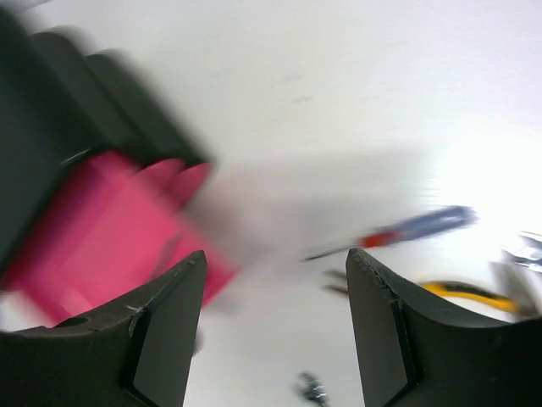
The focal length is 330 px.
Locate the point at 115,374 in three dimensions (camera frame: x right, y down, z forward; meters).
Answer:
(-0.032, 0.034, 0.067)

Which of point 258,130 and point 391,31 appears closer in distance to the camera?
point 391,31

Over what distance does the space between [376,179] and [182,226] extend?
0.636ft

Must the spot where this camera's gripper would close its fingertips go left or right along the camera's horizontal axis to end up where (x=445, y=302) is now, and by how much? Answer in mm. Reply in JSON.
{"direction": "right", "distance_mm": 46}

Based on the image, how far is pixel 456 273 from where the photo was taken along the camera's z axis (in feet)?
1.02

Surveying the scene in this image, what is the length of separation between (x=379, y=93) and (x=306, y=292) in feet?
0.72

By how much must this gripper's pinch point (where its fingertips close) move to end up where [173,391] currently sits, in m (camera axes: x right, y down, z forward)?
(-0.029, 0.034, -0.047)

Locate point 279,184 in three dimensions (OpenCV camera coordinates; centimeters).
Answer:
(0.4, -2.4, 37.6)

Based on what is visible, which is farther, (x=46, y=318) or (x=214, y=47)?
(x=214, y=47)

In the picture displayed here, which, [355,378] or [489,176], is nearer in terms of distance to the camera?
[489,176]

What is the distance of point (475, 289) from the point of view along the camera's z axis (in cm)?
30.5

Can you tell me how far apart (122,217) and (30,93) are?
121 mm

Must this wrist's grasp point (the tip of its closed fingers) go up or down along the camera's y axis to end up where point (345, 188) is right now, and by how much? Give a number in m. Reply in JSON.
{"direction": "up", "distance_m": 0.041}

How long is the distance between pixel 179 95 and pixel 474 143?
33.9cm

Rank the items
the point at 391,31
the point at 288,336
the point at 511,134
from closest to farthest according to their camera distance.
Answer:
the point at 511,134, the point at 391,31, the point at 288,336

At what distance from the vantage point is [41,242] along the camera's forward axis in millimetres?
303

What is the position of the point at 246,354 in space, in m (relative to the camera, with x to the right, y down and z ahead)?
(-0.034, 0.178, 0.396)

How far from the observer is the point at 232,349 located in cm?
40.4

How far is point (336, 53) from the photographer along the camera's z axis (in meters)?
0.35

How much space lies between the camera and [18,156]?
0.862 feet

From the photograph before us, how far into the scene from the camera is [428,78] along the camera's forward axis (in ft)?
1.03

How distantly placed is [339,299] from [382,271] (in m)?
0.26

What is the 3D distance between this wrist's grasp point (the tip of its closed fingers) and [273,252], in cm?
23.3

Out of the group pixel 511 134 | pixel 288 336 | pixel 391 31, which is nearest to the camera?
pixel 511 134

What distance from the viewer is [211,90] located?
1.331 feet

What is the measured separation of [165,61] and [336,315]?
14.82 inches

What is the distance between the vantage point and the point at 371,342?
0.345 feet
